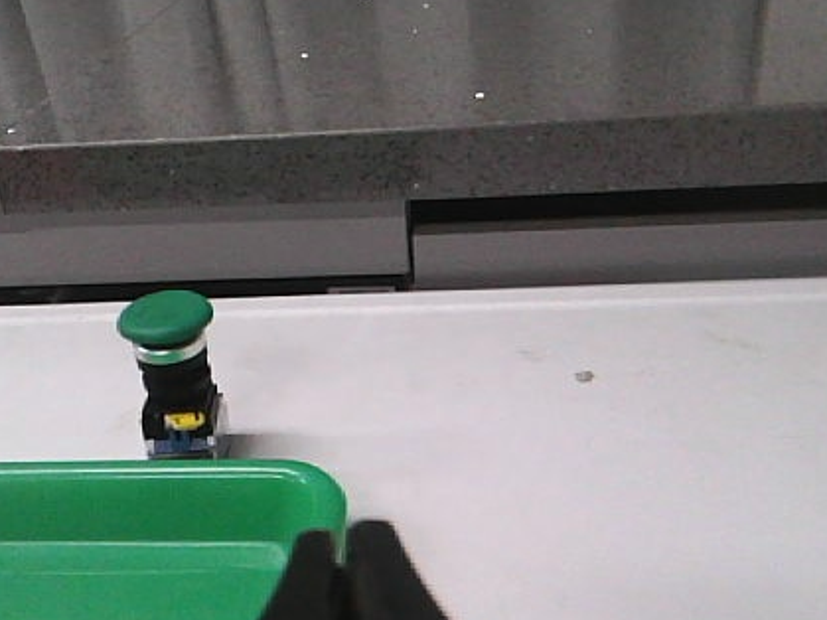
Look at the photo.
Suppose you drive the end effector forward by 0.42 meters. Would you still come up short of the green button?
no
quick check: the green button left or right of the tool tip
left
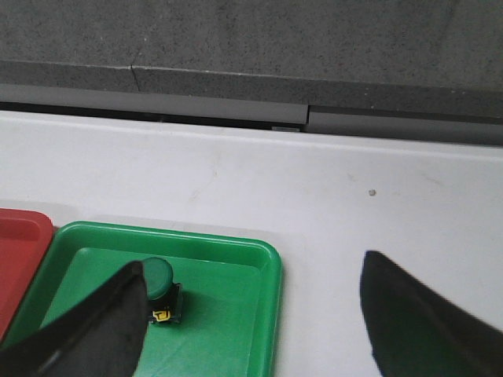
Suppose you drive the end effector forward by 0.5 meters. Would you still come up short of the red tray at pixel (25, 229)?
no
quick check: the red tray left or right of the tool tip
left
